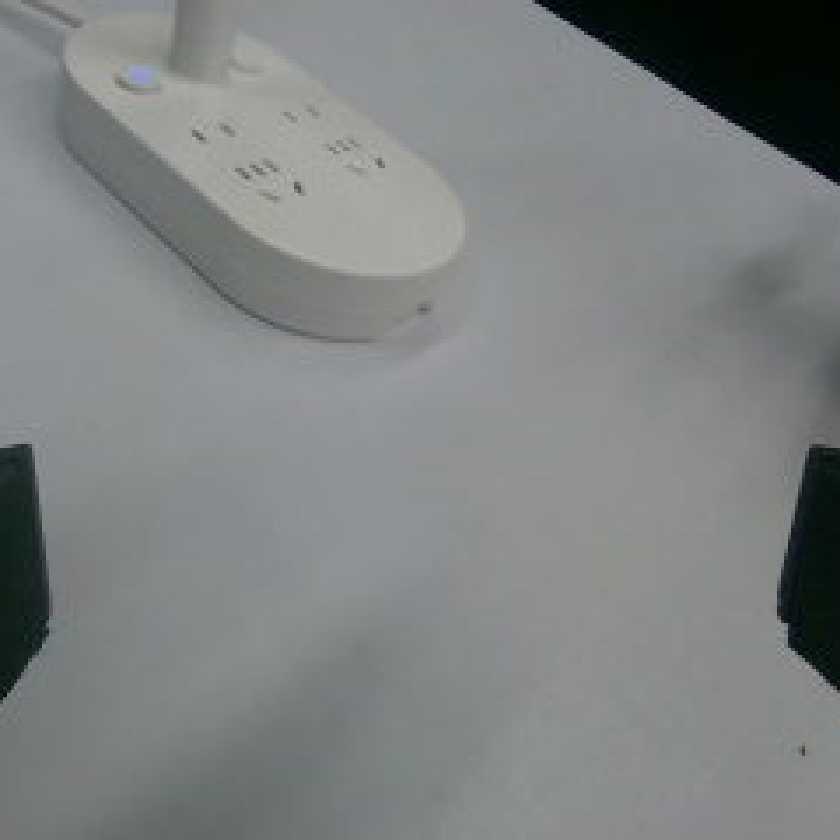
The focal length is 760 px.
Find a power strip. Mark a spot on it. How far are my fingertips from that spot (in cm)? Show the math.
Where the fingertips would meet: at (407, 470), depth ≈ 11.4 cm
Power strip: at (295, 201), depth ≈ 25.9 cm
Forward = object depth - fingertip depth = 25.9 - 11.4 = 14.5 cm
Right of the fingertips ≈ -2.6 cm
Down from the fingertips ≈ -8.2 cm
Distance = sqrt(forward^2 + right^2 + down^2) = sqrt(14.5^2 + (-2.6)^2 + (-8.2)^2) = 16.9 cm
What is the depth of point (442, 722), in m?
0.187
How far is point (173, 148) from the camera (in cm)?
25.8
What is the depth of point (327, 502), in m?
0.220
